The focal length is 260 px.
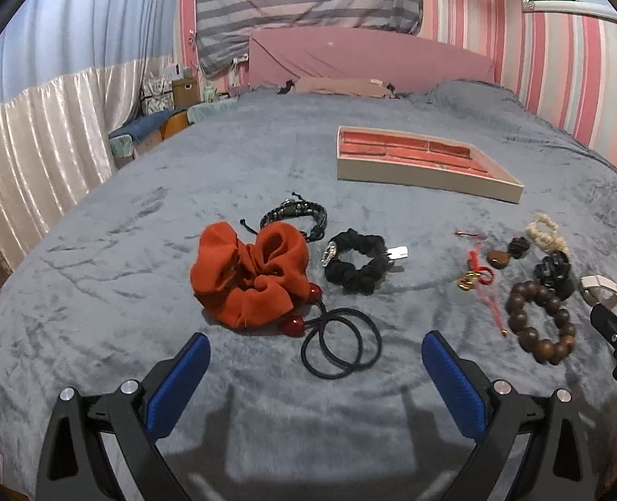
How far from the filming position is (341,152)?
0.474 m

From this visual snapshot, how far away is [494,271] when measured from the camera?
0.711 ft

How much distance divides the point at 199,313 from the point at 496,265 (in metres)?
0.288

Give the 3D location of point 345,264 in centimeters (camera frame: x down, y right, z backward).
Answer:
(1.2, 3.0, -21.0)

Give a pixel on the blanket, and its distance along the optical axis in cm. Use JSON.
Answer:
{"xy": [104, 317], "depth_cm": 17.4}

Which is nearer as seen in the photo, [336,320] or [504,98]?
[336,320]

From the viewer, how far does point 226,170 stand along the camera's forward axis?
0.410 metres

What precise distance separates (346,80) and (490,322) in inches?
73.93

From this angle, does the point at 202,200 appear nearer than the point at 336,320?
No

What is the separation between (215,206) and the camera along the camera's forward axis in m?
0.316

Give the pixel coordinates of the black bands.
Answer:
(341, 343)

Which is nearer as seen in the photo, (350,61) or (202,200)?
(202,200)

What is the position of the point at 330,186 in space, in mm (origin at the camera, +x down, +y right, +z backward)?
(-89, 30, -352)

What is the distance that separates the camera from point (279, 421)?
0.125 meters

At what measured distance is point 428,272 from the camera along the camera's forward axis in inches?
8.57

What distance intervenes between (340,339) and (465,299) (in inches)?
4.59

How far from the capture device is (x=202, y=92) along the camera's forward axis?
1815 mm

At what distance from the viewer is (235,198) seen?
12.97 inches

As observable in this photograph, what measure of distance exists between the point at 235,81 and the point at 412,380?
2331 mm
